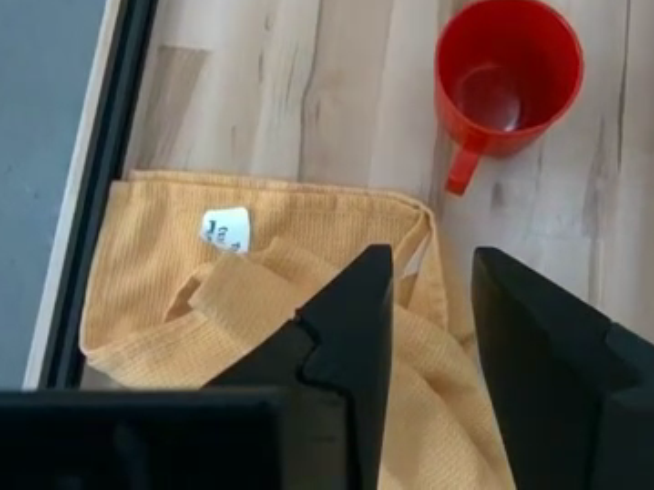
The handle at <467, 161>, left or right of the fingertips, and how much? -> right 4.5 centimetres
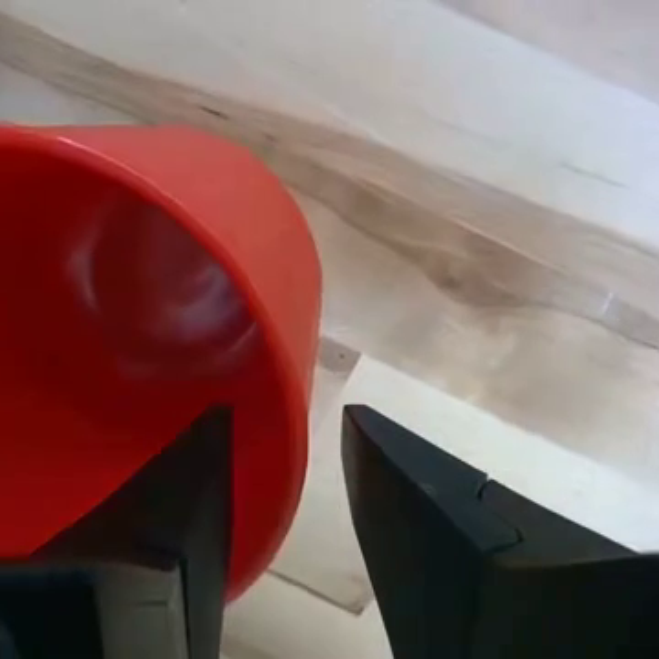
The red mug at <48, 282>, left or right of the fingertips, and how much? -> left 6.4 centimetres
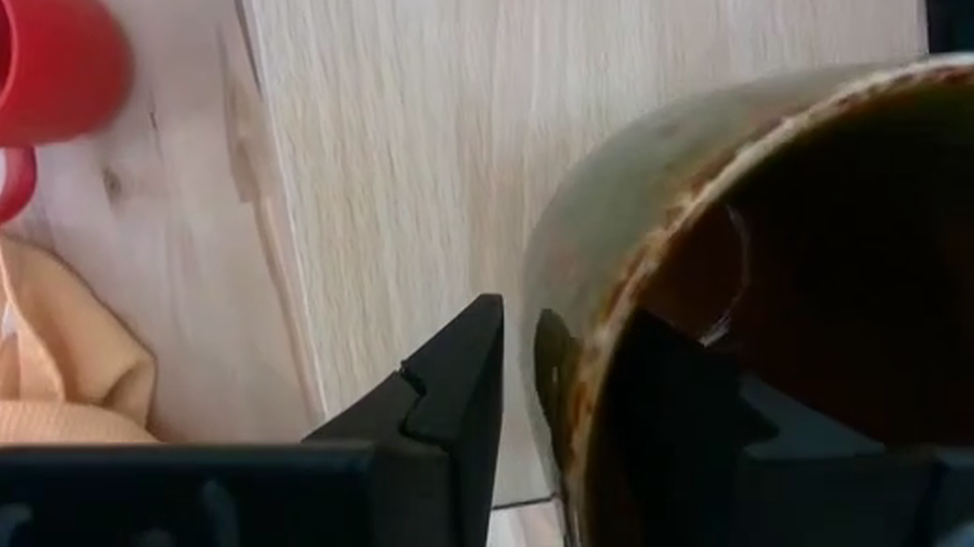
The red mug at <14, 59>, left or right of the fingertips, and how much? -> left 18.5 centimetres
